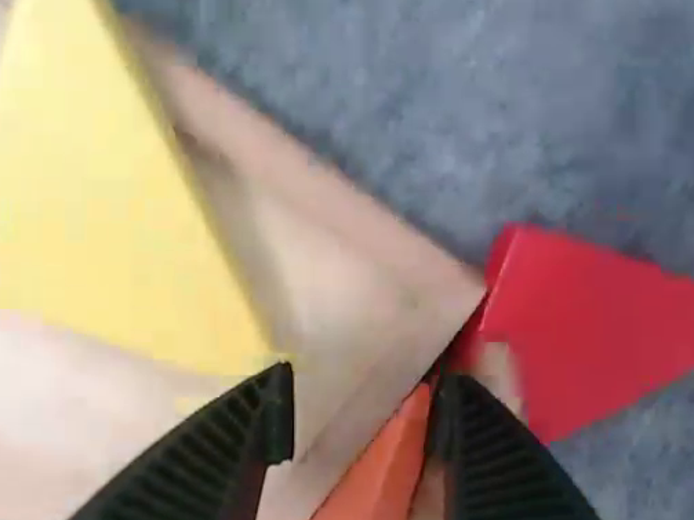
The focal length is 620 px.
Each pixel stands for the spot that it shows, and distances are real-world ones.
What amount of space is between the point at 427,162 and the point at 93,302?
0.072m

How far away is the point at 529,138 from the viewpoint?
134 mm

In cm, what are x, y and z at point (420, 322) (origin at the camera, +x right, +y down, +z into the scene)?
(1.5, 1.3, 13.0)

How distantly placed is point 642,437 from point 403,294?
7.2 centimetres

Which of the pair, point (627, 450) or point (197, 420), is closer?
point (197, 420)

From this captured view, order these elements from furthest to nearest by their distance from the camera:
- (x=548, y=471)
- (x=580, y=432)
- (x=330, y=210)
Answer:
(x=580, y=432) → (x=330, y=210) → (x=548, y=471)

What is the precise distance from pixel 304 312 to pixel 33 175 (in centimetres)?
5.7

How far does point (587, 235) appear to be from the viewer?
14.1 centimetres

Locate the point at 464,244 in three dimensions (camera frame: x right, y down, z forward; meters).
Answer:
(0.025, -0.003, 0.137)

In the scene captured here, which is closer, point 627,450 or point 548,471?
point 548,471

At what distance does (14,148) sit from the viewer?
108 mm

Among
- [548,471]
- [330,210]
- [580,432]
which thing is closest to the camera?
[548,471]

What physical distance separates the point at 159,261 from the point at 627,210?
3.94 inches

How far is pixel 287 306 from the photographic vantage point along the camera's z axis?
0.131 metres

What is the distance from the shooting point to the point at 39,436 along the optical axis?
0.129 m

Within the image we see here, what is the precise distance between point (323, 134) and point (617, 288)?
6.9 cm

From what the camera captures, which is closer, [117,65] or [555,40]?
[117,65]

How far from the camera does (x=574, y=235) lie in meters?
0.140

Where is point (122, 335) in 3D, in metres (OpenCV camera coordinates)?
(-0.044, 0.015, 0.120)

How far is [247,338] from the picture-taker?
12.4 cm

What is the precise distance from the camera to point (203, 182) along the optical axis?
124 mm

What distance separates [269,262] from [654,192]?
8.5cm

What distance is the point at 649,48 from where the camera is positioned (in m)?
0.135
